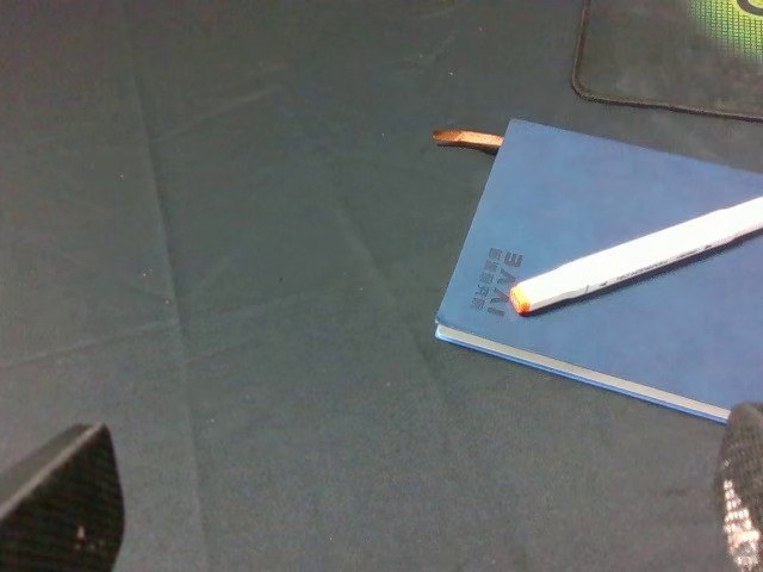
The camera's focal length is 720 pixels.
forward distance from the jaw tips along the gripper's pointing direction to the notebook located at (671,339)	23 cm
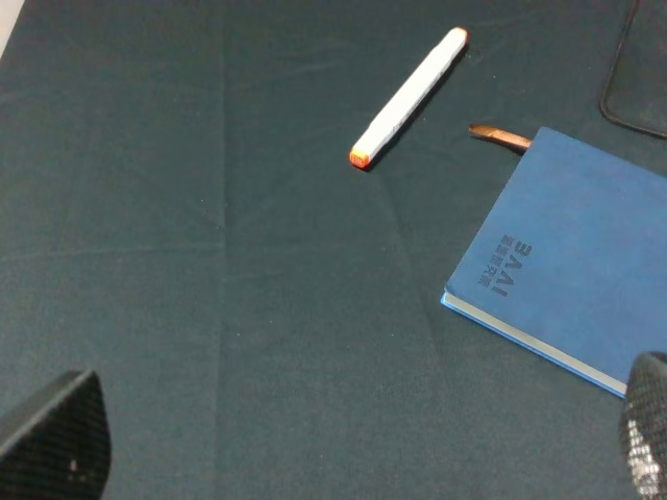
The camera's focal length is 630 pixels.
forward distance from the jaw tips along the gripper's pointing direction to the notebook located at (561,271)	24 cm
